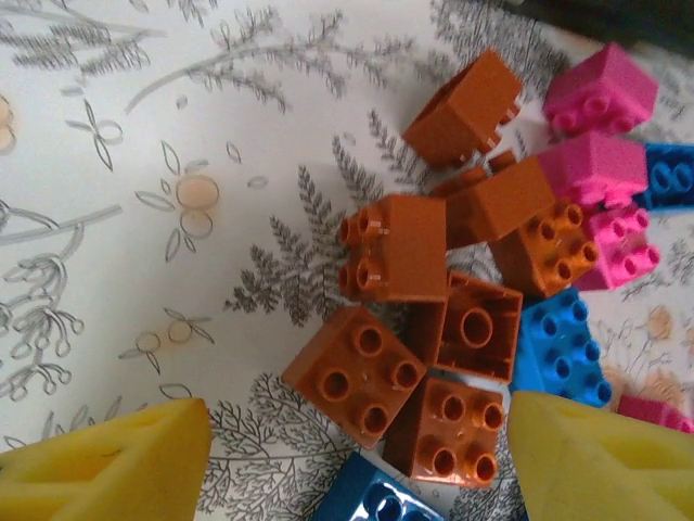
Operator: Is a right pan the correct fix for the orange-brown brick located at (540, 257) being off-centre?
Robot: Yes.
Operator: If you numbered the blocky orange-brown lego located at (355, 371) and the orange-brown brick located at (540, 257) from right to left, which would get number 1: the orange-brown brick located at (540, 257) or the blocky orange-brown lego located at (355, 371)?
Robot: The orange-brown brick.
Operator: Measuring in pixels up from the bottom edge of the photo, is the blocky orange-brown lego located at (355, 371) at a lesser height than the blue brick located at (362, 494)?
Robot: No.
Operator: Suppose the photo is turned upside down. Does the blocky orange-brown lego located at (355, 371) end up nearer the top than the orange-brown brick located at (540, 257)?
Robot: Yes.
